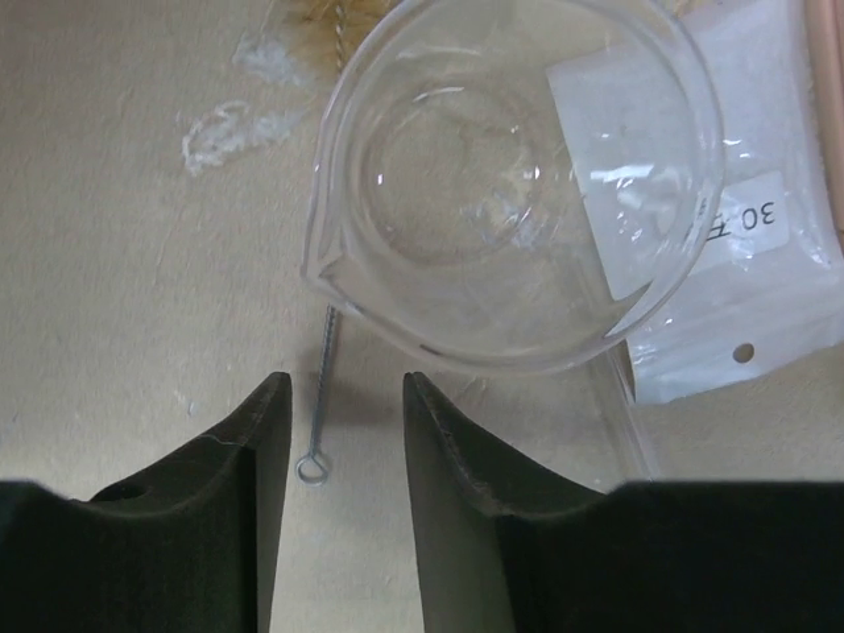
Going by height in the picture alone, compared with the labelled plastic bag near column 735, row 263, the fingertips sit lower.
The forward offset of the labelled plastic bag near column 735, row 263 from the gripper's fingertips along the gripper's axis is 23mm.
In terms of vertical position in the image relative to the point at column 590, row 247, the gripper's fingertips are further down.
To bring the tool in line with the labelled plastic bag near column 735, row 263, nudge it right.
